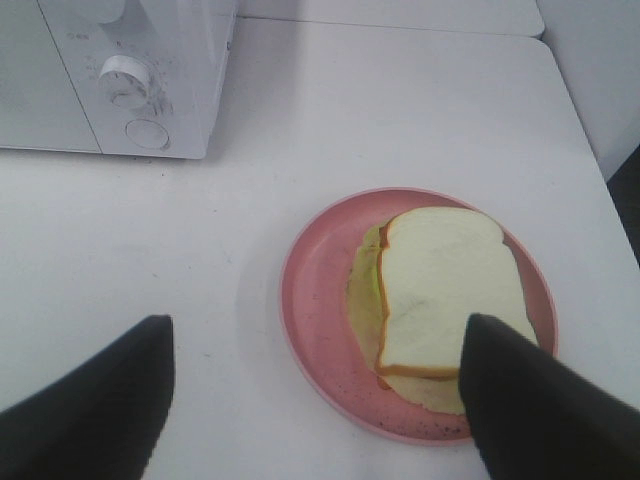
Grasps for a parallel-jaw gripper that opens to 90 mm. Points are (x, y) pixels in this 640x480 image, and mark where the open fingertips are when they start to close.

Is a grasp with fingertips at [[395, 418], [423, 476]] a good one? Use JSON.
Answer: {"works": true}

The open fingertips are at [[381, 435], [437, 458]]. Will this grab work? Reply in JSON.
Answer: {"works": false, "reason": "too_narrow"}

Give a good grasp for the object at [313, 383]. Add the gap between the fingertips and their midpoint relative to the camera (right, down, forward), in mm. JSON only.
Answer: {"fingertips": [[362, 454], [375, 415]], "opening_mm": 27, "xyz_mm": [34, 146, 343]}

